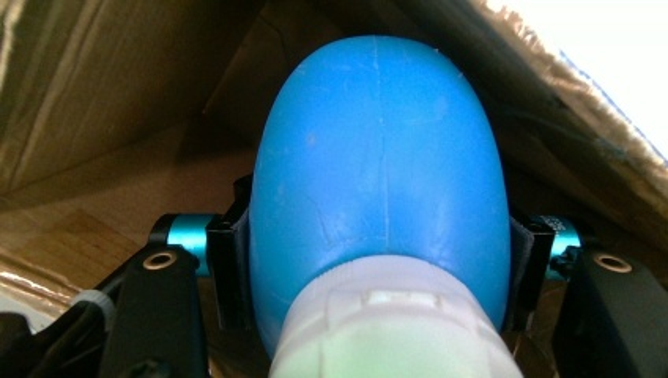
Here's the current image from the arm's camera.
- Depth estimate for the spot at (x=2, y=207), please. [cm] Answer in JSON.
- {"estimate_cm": 7.5}
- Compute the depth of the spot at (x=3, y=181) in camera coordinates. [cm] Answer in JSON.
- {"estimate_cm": 7.3}
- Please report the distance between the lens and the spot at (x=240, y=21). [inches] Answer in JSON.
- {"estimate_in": 6.8}
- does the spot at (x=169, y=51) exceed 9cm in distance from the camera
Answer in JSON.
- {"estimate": true}
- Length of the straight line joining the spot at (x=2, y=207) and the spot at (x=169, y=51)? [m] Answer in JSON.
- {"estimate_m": 0.066}
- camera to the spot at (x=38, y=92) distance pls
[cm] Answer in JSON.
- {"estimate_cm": 6.8}
